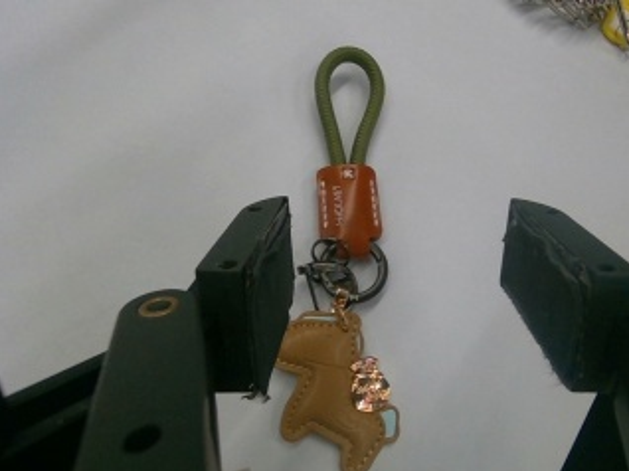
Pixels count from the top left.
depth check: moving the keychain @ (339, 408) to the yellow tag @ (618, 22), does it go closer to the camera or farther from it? farther
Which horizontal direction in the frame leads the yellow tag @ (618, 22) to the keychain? left
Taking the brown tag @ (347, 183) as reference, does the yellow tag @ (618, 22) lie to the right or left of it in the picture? right
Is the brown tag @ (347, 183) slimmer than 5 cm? Yes.
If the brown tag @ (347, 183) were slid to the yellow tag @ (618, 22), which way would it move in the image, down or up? up
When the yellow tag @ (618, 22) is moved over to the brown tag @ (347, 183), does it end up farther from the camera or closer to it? closer
